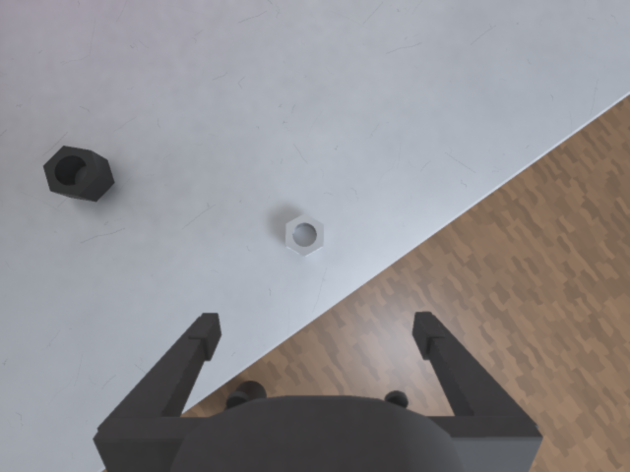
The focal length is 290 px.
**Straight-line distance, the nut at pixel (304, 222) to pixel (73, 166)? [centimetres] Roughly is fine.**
About 17 cm

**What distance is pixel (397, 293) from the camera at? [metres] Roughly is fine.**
About 0.82 m

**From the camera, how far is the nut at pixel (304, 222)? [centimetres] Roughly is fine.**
About 20 cm

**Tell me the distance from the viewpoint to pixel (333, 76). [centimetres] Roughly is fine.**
About 23 cm

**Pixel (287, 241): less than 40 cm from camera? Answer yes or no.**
Yes

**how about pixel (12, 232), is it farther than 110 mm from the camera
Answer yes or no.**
Yes

